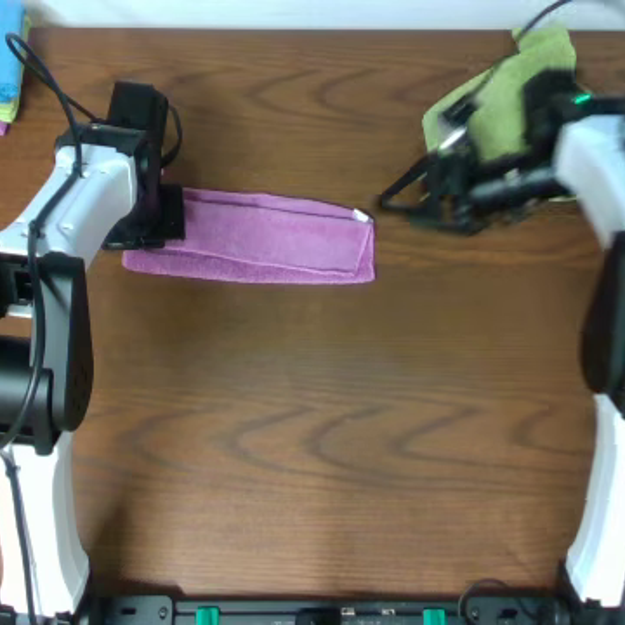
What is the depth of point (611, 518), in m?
0.637
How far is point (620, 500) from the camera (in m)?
0.628
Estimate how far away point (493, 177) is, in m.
0.813
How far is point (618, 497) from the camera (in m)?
0.627
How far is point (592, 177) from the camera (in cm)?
66.7
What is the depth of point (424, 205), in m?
0.806
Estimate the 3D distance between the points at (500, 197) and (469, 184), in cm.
4.0
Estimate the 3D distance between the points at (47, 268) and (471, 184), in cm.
45.4
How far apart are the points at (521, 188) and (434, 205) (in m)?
0.093
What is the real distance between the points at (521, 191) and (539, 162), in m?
0.047
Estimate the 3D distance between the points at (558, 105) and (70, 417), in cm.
50.3
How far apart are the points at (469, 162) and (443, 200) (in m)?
0.055
